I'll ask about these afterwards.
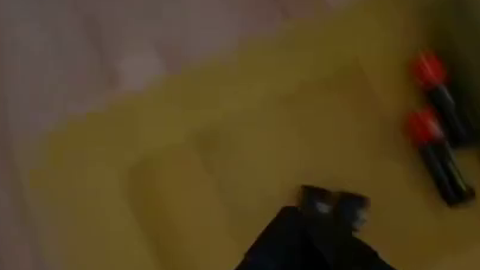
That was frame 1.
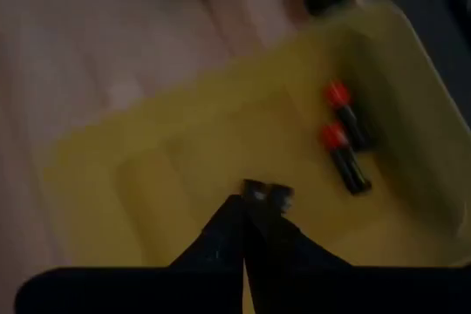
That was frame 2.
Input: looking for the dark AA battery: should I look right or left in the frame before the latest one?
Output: Right
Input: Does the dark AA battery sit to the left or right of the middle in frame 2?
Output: Right
